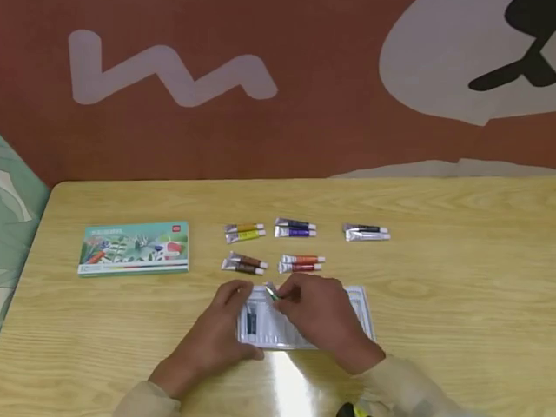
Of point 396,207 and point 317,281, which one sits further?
point 396,207

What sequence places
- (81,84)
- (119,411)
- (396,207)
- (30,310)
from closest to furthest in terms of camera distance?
(119,411) → (81,84) → (30,310) → (396,207)

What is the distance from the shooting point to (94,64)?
1.650 feet

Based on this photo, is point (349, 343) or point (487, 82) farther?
point (487, 82)

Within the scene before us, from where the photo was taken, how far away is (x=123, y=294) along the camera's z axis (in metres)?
0.627

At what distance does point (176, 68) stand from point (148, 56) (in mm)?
40

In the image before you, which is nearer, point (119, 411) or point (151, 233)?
point (119, 411)

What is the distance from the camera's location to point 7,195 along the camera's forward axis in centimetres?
60.6

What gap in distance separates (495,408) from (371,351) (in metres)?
0.211

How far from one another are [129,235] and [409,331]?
44.7 cm

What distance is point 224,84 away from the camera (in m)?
0.543

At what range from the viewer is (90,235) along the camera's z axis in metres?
0.659

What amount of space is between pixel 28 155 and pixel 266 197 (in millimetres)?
434

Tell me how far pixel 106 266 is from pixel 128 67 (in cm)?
34.8

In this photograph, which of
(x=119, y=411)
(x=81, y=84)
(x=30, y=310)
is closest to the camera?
(x=119, y=411)

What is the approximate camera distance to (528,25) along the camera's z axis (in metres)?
0.502

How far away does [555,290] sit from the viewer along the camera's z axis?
0.678 meters

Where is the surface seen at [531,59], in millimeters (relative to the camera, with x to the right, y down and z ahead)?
(291, -196, 546)

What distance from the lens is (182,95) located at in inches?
22.04

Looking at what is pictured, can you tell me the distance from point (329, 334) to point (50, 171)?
57.2 cm

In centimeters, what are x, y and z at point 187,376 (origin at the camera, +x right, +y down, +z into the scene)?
(-10.6, 21.8, 47.9)

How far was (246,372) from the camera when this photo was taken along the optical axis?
1.885 ft

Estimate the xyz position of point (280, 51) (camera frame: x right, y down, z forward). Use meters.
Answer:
(0.003, -0.211, 0.499)
